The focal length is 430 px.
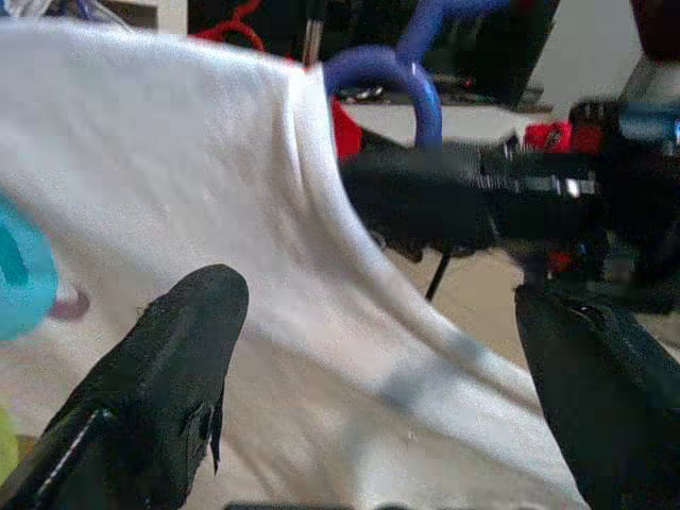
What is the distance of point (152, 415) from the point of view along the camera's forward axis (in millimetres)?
61

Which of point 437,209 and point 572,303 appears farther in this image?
point 437,209

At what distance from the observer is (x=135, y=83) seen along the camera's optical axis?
141mm

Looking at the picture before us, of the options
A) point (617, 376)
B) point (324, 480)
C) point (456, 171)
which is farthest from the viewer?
point (324, 480)

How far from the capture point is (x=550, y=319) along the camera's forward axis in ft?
0.282

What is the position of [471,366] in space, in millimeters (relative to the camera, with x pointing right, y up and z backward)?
(48, -42, -164)

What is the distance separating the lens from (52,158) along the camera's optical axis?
0.156 meters

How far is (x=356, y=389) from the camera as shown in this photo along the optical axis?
0.182 meters

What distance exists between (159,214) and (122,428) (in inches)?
4.46

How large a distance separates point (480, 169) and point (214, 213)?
0.089m

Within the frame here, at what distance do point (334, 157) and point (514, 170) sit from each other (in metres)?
0.053

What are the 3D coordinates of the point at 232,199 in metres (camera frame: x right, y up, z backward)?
(-0.038, 0.019, -0.147)

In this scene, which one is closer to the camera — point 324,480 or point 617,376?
point 617,376

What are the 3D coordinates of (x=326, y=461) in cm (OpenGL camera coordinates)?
(-1.0, -11.0, -22.8)

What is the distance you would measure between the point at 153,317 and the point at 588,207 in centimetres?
11.5

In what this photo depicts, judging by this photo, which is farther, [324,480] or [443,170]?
[324,480]

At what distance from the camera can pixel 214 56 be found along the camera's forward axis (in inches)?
5.25

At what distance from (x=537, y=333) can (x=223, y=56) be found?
119mm

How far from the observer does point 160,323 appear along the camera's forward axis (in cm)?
7.0

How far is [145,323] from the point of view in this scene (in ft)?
0.231

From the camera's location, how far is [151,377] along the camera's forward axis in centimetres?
6.1

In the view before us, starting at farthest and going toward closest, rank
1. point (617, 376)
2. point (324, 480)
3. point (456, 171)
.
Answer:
point (324, 480) > point (456, 171) > point (617, 376)

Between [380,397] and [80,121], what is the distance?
154mm
